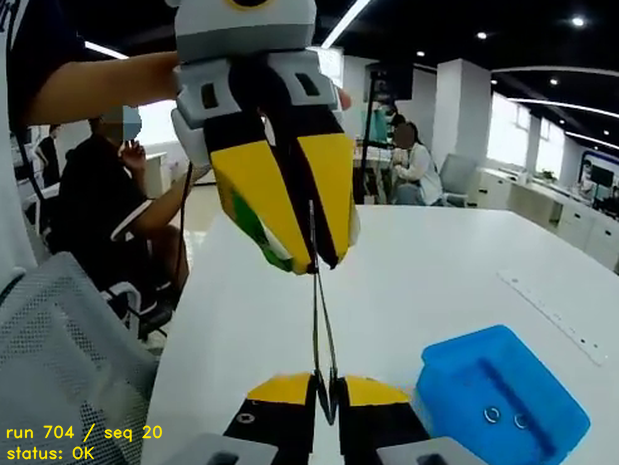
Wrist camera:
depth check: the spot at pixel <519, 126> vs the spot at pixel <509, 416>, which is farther the spot at pixel <519, 126>
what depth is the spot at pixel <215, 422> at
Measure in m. 0.18 m
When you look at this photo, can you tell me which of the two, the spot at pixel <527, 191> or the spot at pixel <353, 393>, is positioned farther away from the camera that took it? the spot at pixel <527, 191>
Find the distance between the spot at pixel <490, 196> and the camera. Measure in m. 2.88 m
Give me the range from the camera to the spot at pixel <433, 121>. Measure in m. 4.26 m
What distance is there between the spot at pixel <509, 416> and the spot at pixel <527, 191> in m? 3.26 m
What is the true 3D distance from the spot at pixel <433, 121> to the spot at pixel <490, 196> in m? 2.12 m
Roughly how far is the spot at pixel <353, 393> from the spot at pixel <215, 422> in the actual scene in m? 0.18 m
